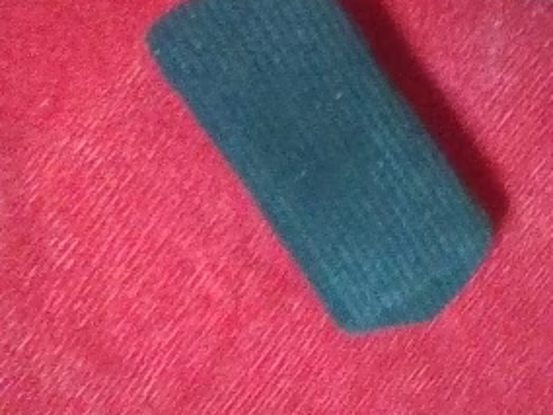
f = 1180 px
### Distance from pixel (195, 246) to pixel (51, 188)? (Unit: cm)
4.7

### How far is pixel (127, 133) away from pixel (394, 176)? (Unit: cm)
8.4

### Please report the distance between the lens and pixel (51, 188). (Unit: cm)
36.4

### Where along the depth axis is pixel (250, 191), counting from the camera? (Unit: cm)
34.0

### Depth reading at pixel (195, 246)? (Unit: cm)
36.9

